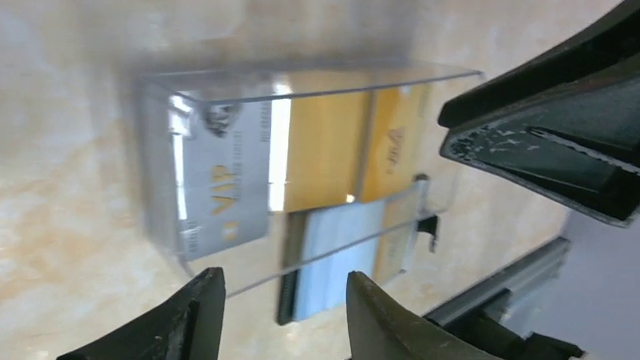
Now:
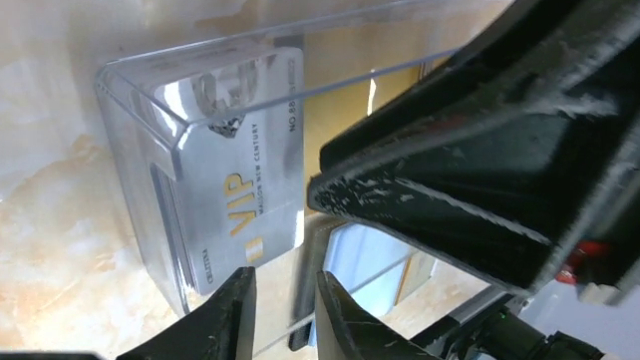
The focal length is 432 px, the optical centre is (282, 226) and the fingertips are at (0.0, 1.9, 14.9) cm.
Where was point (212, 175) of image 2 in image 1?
[203, 163]
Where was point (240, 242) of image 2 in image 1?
[220, 222]
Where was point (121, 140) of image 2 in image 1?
[147, 123]
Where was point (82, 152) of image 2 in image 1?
[116, 131]
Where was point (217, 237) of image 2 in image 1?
[203, 213]
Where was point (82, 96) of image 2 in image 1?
[120, 90]
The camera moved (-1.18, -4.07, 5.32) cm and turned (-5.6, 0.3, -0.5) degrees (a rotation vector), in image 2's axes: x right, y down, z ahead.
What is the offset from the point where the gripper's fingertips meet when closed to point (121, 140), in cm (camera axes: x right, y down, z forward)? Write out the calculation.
Same point in image 1: (147, 123)
Lens distortion: small
With the camera's turn undone = (147, 123) rotated by (5.6, -0.3, 0.5) degrees = (142, 76)
Parallax in y = 76 - 140 = -64 px
Pixels from centre = 76 - 226 = -150 px
Depth = (focal length * move down - pixels from centre * move ahead) / parallax = (432 * (-4.07) - (-150) * 5.32) / (-64) = (-1758.24 - (-798)) / (-64) = -960.24 / (-64) = 15.0 cm
Right of the camera = (x - centre x) * depth / focal length = (121 - 282) * 15.0 / 432 = -5.6 cm
Down from the camera = (y - centre y) * depth / focal length = (140 - 226) * 15.0 / 432 = -3.0 cm
Offset = (right, down, depth) - fingertips = (-5.6, -3.0, 15.0) - (0.0, 1.9, 14.9) = (-5.6, -4.9, 0.1) cm
Would the fingertips close on that exact spot? no
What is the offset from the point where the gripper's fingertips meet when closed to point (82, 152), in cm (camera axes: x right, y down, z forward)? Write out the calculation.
Same point in image 1: (116, 131)
Lens distortion: small
With the camera's turn undone = (116, 131) rotated by (5.6, -0.3, 0.5) degrees = (110, 84)
Parallax in y = 84 - 152 = -68 px
Pixels from centre = 84 - 226 = -142 px
Depth = (focal length * move down - pixels from centre * move ahead) / parallax = (432 * (-4.07) - (-142) * 5.32) / (-68) = (-1758.24 - (-755.44)) / (-68) = -1002.8 / (-68) = 14.7 cm
Right of the camera = (x - centre x) * depth / focal length = (82 - 282) * 14.7 / 432 = -6.8 cm
Down from the camera = (y - centre y) * depth / focal length = (152 - 226) * 14.7 / 432 = -2.5 cm
Offset = (right, down, depth) - fingertips = (-6.8, -2.5, 14.7) - (0.0, 1.9, 14.9) = (-6.8, -4.4, -0.2) cm
Would the fingertips close on that exact spot? no
